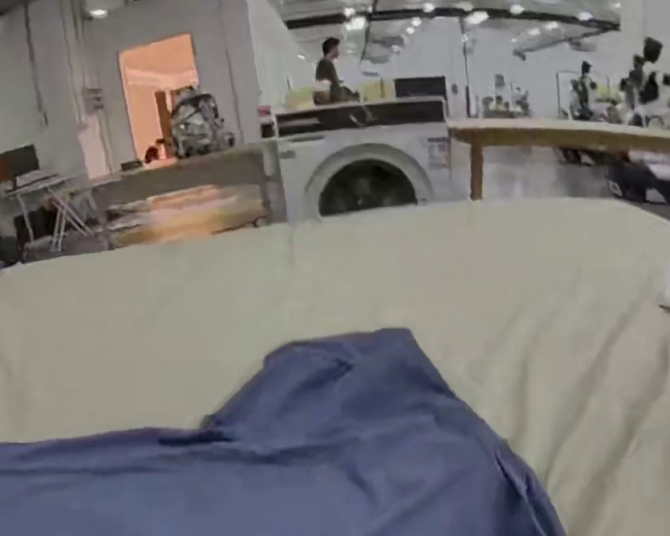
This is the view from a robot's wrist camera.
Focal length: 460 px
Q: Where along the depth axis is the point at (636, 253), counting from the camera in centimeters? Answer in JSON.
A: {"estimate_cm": 68.7}
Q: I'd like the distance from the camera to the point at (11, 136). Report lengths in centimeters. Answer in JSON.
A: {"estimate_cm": 498.1}
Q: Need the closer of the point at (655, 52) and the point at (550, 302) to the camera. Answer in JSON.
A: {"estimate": "point at (550, 302)"}
